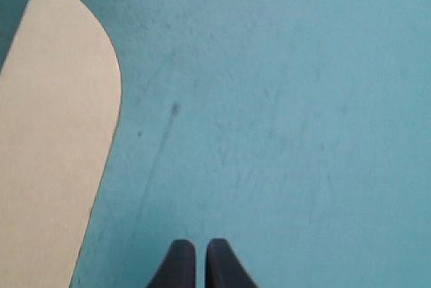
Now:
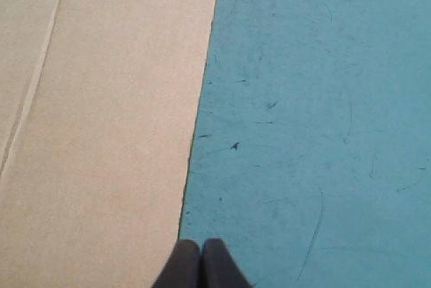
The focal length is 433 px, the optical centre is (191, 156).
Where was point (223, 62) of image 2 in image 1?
[83, 287]
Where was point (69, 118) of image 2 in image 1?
out of view
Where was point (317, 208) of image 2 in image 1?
out of view
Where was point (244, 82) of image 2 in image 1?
out of view
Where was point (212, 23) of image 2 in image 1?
[80, 250]
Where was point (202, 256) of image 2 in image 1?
on the gripper
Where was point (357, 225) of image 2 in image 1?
out of view
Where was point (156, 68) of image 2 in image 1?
out of view
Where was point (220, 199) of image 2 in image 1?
out of view
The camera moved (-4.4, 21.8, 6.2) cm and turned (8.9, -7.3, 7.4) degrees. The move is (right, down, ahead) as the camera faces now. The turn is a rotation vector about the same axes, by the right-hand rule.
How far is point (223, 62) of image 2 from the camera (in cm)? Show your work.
Same point in image 1: (83, 287)
Lens distortion: small
Without the rotation = (83, 287) rotated by (-8.9, 7.3, -7.4) degrees = (158, 371)
Shift in y = 371 - 62 = 309 px
Pixels from centre = 371 - 156 = 215 px
Depth = (focal length * move down - pixels from centre * move ahead) / shift = (433 * 21.8 - 215 * 6.2) / 309 = (9439.4 - 1333) / 309 = 8106.4 / 309 = 26.2 cm
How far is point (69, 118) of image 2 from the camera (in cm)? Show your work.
Same point in image 1: out of view, so can't triangulate
Depth ~ 25.3 cm
